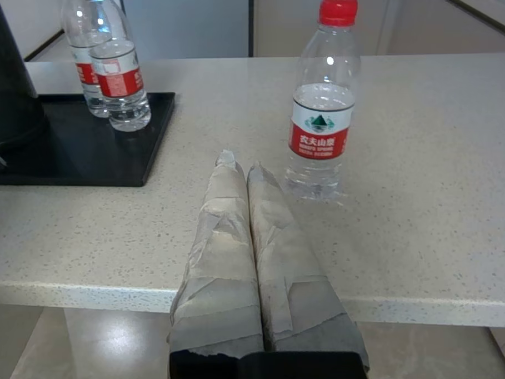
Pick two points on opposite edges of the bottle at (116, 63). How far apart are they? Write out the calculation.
True size ≈ 6.0 cm
Endpoints: (95, 70), (137, 58)
Apparent size = √((137 − 95)² + (70 − 58)²) = 44 px
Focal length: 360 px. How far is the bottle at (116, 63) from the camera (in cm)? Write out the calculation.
Depth = focal length × true size ÷ apparent size = 360 × 6.0 ÷ 44 = 49.1 cm
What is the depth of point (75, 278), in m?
0.35
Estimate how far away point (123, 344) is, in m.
1.21
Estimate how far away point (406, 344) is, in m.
1.16
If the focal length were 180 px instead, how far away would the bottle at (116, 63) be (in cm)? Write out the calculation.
Depth = focal length × true size ÷ apparent size = 180 × 6.0 ÷ 44 = 24.5 cm
